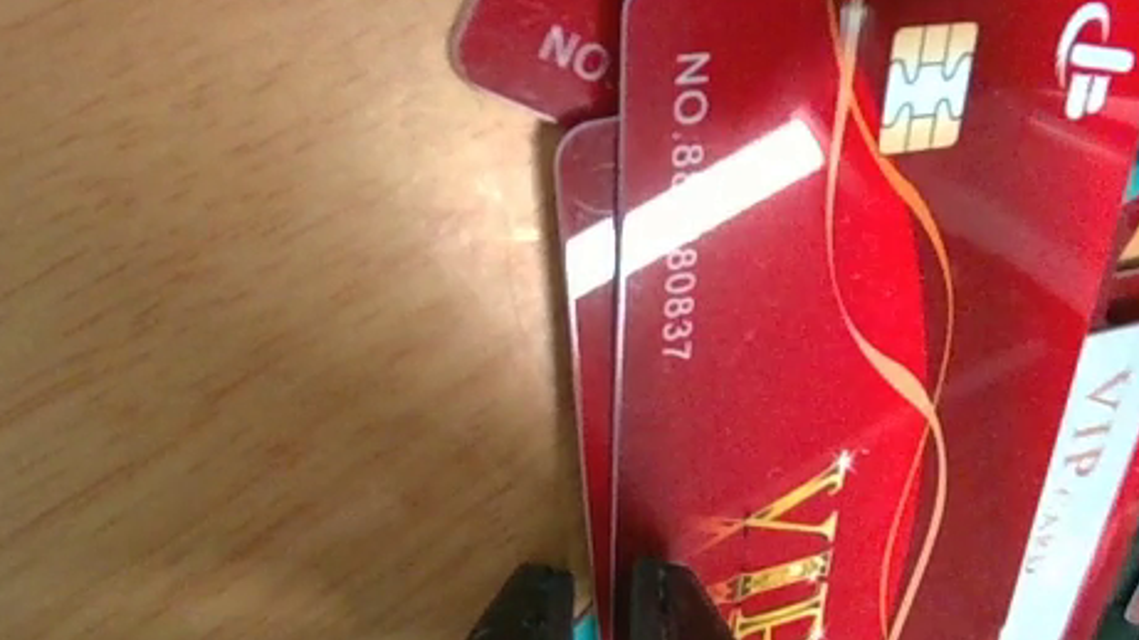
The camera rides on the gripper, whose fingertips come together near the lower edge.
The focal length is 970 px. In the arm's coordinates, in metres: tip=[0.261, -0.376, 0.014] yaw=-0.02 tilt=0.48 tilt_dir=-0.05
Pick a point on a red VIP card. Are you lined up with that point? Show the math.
Red VIP card: pixel (534, 43)
Where the gripper would land: (601, 614)
Error right in the picture ≈ -0.005 m
Error up in the picture ≈ 0.056 m
Picture right, in the arm's axes = (cos(yaw), sin(yaw)) = (cos(-0.02), sin(-0.02)) = (1.000, -0.020)
Picture up, in the arm's axes = (-sin(yaw), cos(yaw)) = (0.020, 1.000)
Move = error right × picture right + error up × picture up = -0.005 × (1.000, -0.020) + 0.056 × (0.020, 1.000) = (-0.004, 0.056) m
New position = tip + move = (0.261, -0.376) + (-0.004, 0.056) = (0.257, -0.320) m
Length of the move = √((-0.004)² + 0.056²) = 0.056 m
Lined up (within 0.02 m)? 0.056 ≥ 0.02, so no
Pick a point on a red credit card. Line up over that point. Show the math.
Red credit card: pixel (863, 273)
Where the gripper would land: (601, 614)
Error right in the picture ≈ 0.025 m
Error up in the picture ≈ 0.034 m
Picture right, in the arm's axes = (cos(yaw), sin(yaw)) = (cos(-0.02), sin(-0.02)) = (1.000, -0.020)
Picture up, in the arm's axes = (-sin(yaw), cos(yaw)) = (0.020, 1.000)
Move = error right × picture right + error up × picture up = 0.025 × (1.000, -0.020) + 0.034 × (0.020, 1.000) = (0.026, 0.034) m
New position = tip + move = (0.261, -0.376) + (0.026, 0.034) = (0.287, -0.342) m
Length of the move = √(0.026² + 0.034²) = 0.043 m
Already lined up (within 0.02 m)? 0.043 ≥ 0.02, so no
